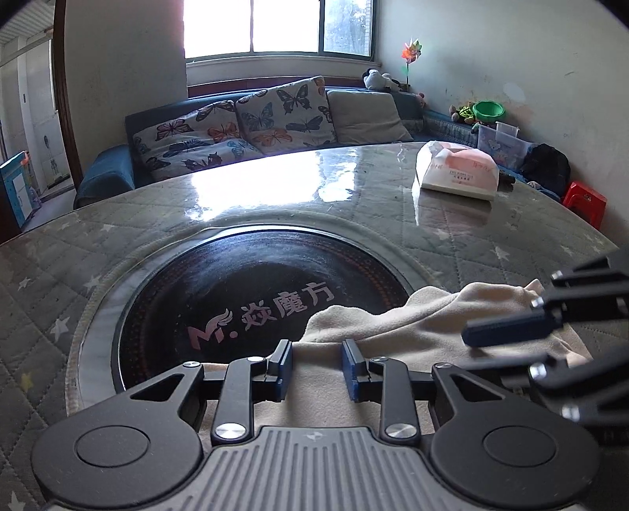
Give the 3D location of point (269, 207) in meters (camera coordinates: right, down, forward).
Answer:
(-0.055, -0.080, 0.331)

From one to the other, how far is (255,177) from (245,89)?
6.152 feet

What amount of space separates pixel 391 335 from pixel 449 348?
0.04 meters

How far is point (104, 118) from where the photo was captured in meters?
1.19

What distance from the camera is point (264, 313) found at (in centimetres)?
20.9

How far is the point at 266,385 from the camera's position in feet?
0.33

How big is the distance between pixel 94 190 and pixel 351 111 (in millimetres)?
1667

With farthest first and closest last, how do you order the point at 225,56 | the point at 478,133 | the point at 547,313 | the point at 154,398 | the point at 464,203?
the point at 225,56 > the point at 478,133 > the point at 464,203 > the point at 547,313 > the point at 154,398

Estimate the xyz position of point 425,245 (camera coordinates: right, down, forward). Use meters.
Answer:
(0.109, -0.031, 0.276)

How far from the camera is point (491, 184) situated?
356mm

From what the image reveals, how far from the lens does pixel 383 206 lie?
339 mm

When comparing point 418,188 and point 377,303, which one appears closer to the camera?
point 377,303

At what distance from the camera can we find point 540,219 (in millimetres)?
355

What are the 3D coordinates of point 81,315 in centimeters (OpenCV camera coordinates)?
(-20.0, 3.3, 18.9)

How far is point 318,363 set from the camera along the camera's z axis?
0.504 ft

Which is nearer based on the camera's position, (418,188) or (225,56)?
(418,188)

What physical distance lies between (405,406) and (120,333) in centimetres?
20.7

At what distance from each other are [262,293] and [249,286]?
0.047ft

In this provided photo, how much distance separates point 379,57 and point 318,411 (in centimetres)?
340.3

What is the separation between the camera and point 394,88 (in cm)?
202.2

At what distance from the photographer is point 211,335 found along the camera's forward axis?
19.1cm

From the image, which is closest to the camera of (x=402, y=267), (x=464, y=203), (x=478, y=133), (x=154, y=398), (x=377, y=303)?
(x=154, y=398)

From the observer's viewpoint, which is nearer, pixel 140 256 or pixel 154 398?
pixel 154 398
